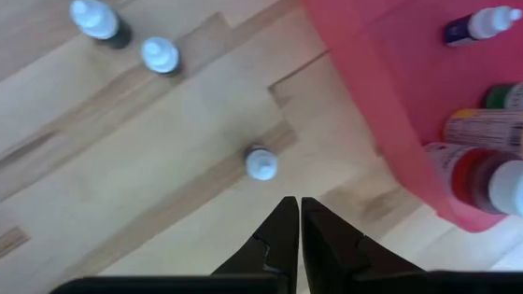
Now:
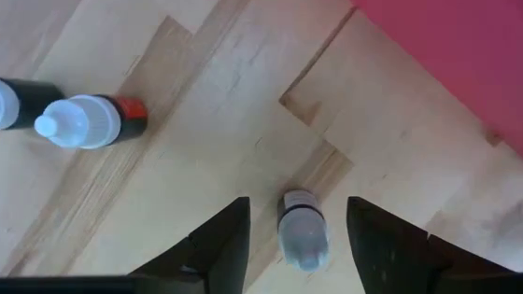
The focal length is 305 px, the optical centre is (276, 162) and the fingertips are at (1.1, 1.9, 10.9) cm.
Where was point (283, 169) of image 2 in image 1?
[256, 129]
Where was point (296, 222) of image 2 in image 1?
[259, 156]
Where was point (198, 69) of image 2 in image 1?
[225, 51]
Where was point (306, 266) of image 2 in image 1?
[260, 177]
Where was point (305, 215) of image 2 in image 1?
[265, 153]
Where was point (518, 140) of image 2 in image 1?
[391, 157]
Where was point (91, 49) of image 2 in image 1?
[164, 11]
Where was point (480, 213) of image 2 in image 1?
[360, 194]
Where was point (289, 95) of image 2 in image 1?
[274, 86]
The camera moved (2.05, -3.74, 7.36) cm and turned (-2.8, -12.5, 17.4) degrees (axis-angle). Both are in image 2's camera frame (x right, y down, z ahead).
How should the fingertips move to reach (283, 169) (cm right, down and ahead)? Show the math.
Match in image 1: (256, 129)
Lens distortion: small
With the camera's turn undone = (256, 129) rotated by (2.8, 12.5, -17.4) degrees = (311, 111)
Shift in y = 111 − 169 = -58 px
Pixels from centre = 111 − 162 = -51 px
Depth = (focal length × move down − pixels from centre × move ahead) ÷ shift = (305 × (-3.74) − (-51) × 7.36) ÷ (-58) = (-1140.7 − (-375.36)) ÷ (-58) = -765.34 ÷ (-58) = 13.2 cm
Right of the camera = (x − centre x) × depth ÷ focal length = (283 − 276) × 13.2 ÷ 305 = 0.3 cm
Down from the camera = (y − centre y) × depth ÷ focal length = (169 − 162) × 13.2 ÷ 305 = 0.3 cm
Offset = (right, down, depth) − fingertips = (0.3, 0.3, 13.2) − (1.1, 1.9, 10.9) = (-0.8, -1.6, 2.3) cm
Would closing now pinch that exact spot? no
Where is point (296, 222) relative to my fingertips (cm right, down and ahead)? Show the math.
Match in image 1: (259, 156)
Lens distortion: small
With the camera's turn undone = (259, 156) rotated by (2.8, 12.5, -17.4) degrees = (322, 136)
Shift in y = 136 − 222 = -86 px
Pixels from centre = 136 − 162 = -26 px
Depth = (focal length × move down − pixels from centre × move ahead) ÷ shift = (305 × (-3.74) − (-26) × 7.36) ÷ (-86) = (-1140.7 − (-191.36)) ÷ (-86) = -949.34 ÷ (-86) = 11.0 cm
Right of the camera = (x − centre x) × depth ÷ focal length = (296 − 276) × 11.0 ÷ 305 = 0.7 cm
Down from the camera = (y − centre y) × depth ÷ focal length = (222 − 162) × 11.0 ÷ 305 = 2.2 cm
Offset = (right, down, depth) − fingertips = (0.7, 2.2, 11.0) − (1.1, 1.9, 10.9) = (-0.4, 0.3, 0.1) cm
Would closing now pinch that exact spot? yes
